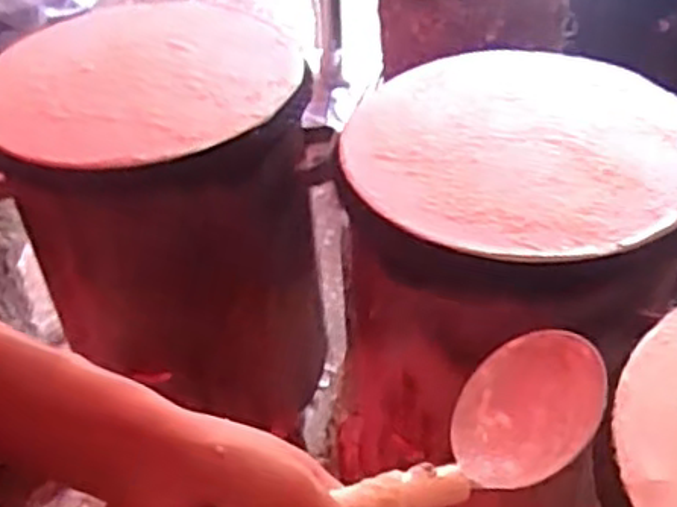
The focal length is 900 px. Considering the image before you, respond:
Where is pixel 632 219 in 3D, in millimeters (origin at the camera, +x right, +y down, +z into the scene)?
(272, -32, 822)

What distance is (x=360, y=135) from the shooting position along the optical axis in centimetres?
96.8

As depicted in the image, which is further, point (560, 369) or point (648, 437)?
point (648, 437)

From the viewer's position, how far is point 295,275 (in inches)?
49.10

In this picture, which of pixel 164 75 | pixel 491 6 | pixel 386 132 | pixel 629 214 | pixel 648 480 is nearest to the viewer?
pixel 648 480

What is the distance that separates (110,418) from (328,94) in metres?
2.032

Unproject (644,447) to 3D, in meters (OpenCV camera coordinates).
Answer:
(0.216, 0.137, 0.622)

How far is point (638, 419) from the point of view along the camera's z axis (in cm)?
64.2

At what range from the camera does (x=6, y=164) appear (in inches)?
38.76

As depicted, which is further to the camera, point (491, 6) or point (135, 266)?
point (491, 6)

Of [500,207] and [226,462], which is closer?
[226,462]

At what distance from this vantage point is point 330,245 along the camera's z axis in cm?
200.6

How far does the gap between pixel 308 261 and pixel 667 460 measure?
71.5 cm

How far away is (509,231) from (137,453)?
499mm

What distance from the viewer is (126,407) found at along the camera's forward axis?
15.54 inches

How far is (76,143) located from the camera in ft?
3.182

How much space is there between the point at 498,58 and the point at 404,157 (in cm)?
23.0

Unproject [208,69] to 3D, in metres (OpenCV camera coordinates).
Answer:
(-0.152, -0.216, 1.077)

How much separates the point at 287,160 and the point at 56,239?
28.8cm

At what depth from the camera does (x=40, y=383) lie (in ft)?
1.301

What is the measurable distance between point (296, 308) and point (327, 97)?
3.955 ft

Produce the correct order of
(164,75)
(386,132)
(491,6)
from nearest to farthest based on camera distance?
1. (386,132)
2. (164,75)
3. (491,6)

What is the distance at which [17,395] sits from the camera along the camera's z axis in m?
0.396
